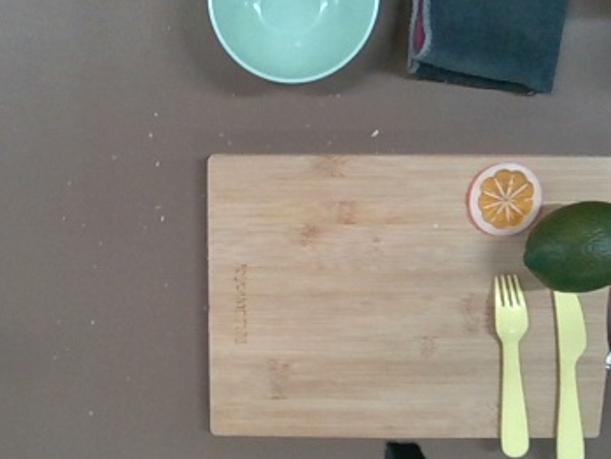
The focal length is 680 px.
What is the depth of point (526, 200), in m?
0.526
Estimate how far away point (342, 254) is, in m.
0.543
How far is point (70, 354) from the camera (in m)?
0.581
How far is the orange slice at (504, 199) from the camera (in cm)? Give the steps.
Real size ≈ 5.7 cm
Opposite edges: (468, 199), (541, 199)
Size in pixels = 541 - 468 = 73 px
Depth = focal length * real size / size in pixels = 680 * 5.7 / 73 = 53.1 cm
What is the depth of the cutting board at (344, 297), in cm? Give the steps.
Real size ≈ 27.5 cm
Opposite edges: (209, 297), (550, 297)
Size in pixels = 550 - 209 = 341 px
Depth = focal length * real size / size in pixels = 680 * 27.5 / 341 = 54.8 cm
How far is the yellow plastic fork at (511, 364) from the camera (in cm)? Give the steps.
Real size ≈ 15.5 cm
Opposite edges: (511, 275), (511, 456)
Size in pixels = 456 - 275 = 181 px
Depth = focal length * real size / size in pixels = 680 * 15.5 / 181 = 58.2 cm
